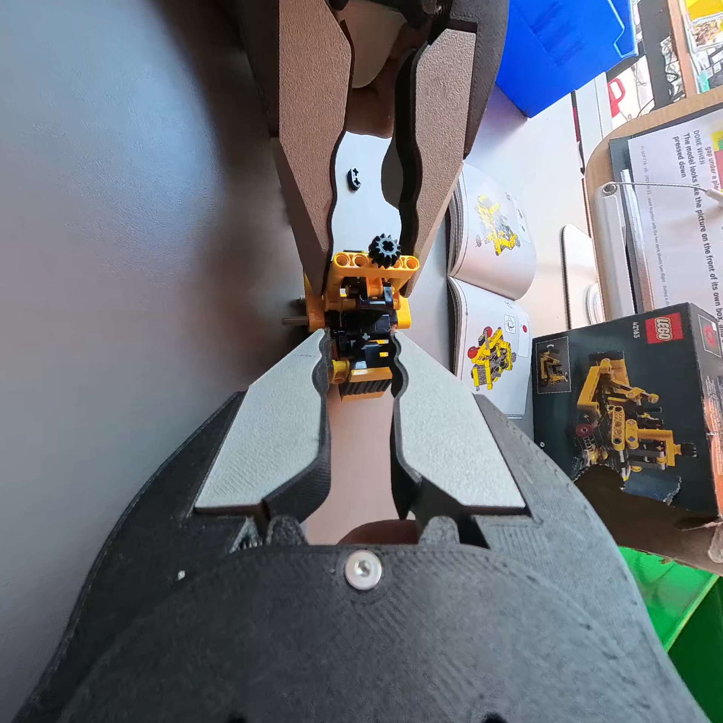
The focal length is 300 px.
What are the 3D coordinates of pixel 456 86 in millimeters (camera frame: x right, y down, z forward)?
(38, -108, 119)

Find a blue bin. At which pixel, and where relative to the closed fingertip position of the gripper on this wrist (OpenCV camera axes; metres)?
(559, 47), offset (0.200, -0.302, 0.152)

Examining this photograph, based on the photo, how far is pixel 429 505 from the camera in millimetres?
68

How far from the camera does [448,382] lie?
10.1cm

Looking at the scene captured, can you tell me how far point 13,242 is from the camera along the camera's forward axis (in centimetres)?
12.0

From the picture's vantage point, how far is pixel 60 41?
5.38 inches

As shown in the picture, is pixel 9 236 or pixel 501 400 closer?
pixel 9 236

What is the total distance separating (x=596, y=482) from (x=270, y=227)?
0.31 meters

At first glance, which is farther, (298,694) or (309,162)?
(309,162)

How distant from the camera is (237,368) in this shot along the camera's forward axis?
0.523 ft

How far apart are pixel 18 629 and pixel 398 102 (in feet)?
0.80

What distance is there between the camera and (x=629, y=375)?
0.779 ft

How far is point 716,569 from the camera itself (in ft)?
0.62

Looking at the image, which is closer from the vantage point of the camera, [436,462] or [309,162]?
[436,462]

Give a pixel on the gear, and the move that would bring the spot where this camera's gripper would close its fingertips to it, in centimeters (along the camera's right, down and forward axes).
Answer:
(384, 250), offset (0.9, -2.9, -3.4)

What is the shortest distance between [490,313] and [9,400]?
0.959ft

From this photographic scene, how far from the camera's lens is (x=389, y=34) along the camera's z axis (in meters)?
0.12

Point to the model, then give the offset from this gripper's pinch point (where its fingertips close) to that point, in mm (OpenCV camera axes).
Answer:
[368,313], offset (3, -8, -12)

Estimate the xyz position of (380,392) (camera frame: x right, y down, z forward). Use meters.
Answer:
(0.011, 0.017, 0.164)

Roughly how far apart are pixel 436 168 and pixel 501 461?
12.1 centimetres
